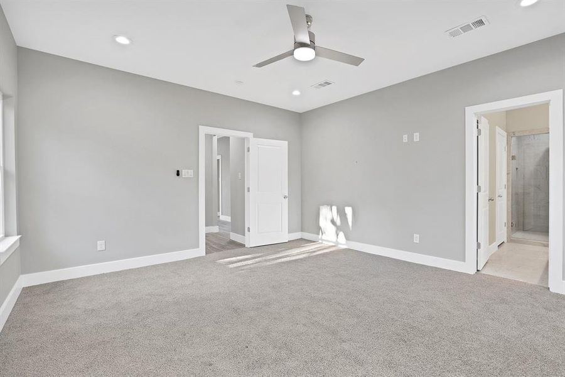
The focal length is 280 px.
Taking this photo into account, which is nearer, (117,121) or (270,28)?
(270,28)

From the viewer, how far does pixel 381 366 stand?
181 cm

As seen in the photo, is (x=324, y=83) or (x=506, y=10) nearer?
(x=506, y=10)

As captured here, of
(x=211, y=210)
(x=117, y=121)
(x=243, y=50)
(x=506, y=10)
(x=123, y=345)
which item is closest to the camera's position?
(x=123, y=345)

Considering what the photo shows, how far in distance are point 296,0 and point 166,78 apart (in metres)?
2.61

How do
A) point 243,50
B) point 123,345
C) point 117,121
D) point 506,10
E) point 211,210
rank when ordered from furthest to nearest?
point 211,210, point 117,121, point 243,50, point 506,10, point 123,345

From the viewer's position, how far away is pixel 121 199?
12.8 feet

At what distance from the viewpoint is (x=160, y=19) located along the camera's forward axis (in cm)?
269

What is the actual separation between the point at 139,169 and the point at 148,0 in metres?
2.31

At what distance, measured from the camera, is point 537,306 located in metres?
2.69

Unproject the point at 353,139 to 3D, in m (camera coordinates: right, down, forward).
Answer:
(1.30, -0.90, 5.14)

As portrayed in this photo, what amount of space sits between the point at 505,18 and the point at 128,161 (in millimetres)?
4651

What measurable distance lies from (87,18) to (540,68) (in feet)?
15.5

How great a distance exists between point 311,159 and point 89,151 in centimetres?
389

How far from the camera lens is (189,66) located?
12.3ft

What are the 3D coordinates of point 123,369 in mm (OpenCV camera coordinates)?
(-1017, 1153, 1801)

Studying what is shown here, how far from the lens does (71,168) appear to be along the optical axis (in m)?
3.55

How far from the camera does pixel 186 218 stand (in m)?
4.51

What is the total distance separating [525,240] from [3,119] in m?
8.18

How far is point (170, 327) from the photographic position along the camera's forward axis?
2.32 m

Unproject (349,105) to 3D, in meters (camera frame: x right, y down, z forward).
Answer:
(1.23, -1.52, 5.20)

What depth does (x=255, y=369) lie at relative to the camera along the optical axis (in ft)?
5.89

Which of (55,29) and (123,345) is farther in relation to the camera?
(55,29)
